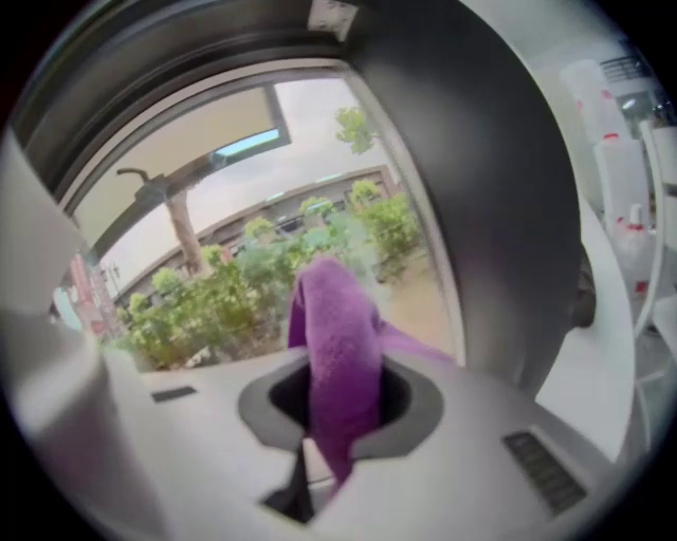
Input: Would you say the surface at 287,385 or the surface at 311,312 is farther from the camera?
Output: The surface at 311,312
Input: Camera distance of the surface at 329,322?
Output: About 8.2 cm
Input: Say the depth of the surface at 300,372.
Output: About 7.4 cm
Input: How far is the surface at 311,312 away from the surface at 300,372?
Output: About 3.3 cm
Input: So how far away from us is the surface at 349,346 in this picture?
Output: About 7.7 cm
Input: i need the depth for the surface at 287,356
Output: About 8.1 cm
